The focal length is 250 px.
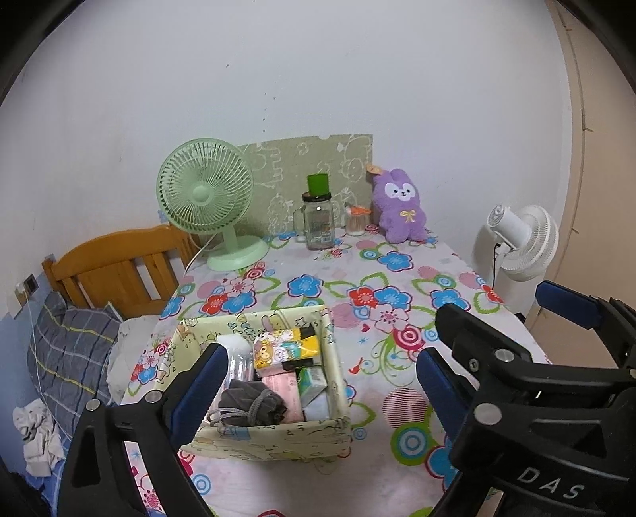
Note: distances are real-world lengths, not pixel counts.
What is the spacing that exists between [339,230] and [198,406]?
26.95 inches

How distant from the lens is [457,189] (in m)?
0.709

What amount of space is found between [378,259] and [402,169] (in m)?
0.328

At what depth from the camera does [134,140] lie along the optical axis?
50.0cm

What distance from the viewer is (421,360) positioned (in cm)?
10.1

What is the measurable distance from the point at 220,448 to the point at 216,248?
0.560 metres

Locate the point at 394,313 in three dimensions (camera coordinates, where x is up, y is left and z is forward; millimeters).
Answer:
(-61, -129, 409)

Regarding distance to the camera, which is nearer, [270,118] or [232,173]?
[232,173]

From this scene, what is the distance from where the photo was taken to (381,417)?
25.5cm

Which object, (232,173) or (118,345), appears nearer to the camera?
(232,173)

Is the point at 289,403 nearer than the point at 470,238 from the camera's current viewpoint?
Yes

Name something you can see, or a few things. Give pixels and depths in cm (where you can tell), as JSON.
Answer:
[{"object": "grey drawstring pouch", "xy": [251, 406], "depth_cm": 19.1}, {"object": "fabric storage box", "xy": [278, 436], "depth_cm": 16.6}, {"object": "yellow cartoon-printed pack", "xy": [286, 346], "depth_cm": 25.6}, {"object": "pink packet", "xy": [284, 392]}]

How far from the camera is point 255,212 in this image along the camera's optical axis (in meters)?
0.698

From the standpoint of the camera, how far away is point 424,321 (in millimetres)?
383

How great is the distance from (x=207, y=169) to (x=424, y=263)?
0.513 meters

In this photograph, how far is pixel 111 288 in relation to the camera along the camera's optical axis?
0.724 meters

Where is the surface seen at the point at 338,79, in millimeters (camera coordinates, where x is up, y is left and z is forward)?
(544, -49, 506)

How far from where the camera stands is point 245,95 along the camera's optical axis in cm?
50.5
